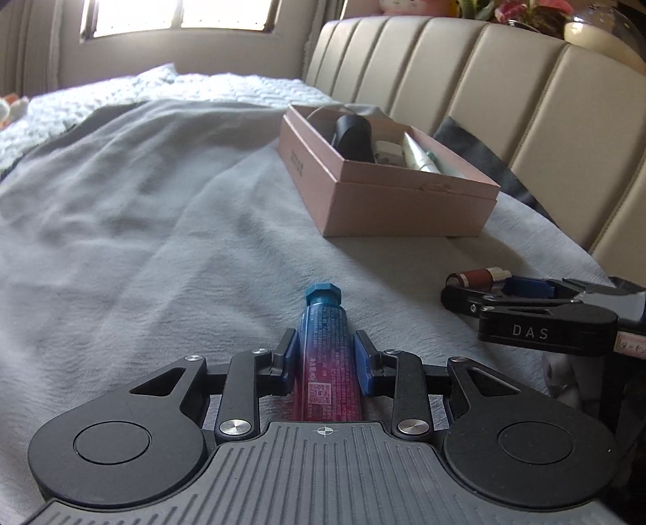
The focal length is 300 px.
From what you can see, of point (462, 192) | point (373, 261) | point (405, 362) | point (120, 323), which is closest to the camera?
point (405, 362)

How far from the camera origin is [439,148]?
0.366 metres

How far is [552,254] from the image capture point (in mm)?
293

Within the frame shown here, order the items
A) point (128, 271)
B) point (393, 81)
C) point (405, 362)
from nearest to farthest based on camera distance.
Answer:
point (405, 362), point (128, 271), point (393, 81)

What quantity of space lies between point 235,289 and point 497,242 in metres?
0.287

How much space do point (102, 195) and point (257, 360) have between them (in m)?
0.252

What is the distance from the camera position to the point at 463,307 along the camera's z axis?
19.3 centimetres

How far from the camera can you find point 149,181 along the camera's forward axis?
257mm

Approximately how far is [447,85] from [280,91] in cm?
57.5

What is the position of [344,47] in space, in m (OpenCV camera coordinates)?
(0.075, -0.770, 0.858)

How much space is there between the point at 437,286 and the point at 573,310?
0.366ft

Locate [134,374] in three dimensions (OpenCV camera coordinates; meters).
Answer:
(-0.092, 0.053, 0.119)

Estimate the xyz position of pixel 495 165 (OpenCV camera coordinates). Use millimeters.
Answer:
(281, -165, 417)

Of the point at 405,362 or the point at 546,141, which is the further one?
the point at 546,141

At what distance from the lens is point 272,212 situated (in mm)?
258

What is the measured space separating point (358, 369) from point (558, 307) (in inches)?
5.04

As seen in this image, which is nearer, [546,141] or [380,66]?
[546,141]

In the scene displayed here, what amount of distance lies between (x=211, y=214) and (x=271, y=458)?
0.221 metres

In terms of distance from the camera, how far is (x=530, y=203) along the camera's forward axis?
0.365 metres

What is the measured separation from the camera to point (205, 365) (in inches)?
3.52

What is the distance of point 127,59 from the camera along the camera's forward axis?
53.26 inches

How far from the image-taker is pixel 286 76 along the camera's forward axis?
186.1 cm

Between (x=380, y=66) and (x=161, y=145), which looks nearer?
(x=161, y=145)
